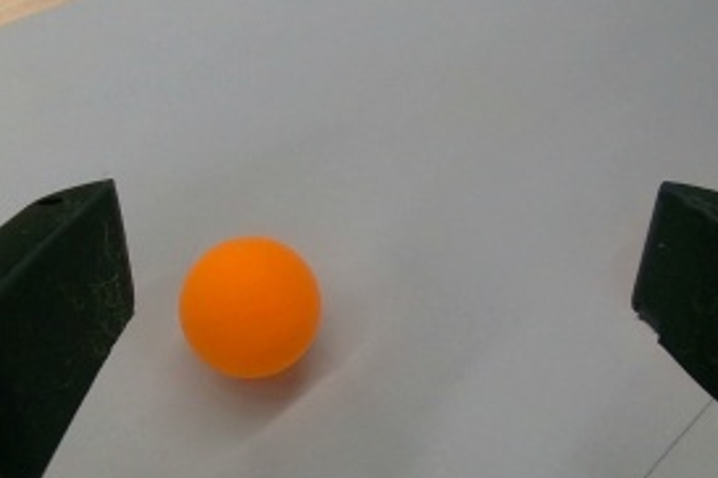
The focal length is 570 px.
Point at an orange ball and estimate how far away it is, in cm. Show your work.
Pixel: (251, 290)
Endpoints: (180, 307), (319, 307)
Span in the image = 319 - 180 = 139 px
Actual span: about 3.7 cm
Distance from the camera = focal length * actual span / span in the image = 570 * 3.7 / 139 = 15.2 cm
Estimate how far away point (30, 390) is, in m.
0.07
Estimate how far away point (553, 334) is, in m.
0.19
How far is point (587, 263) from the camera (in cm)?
20.1
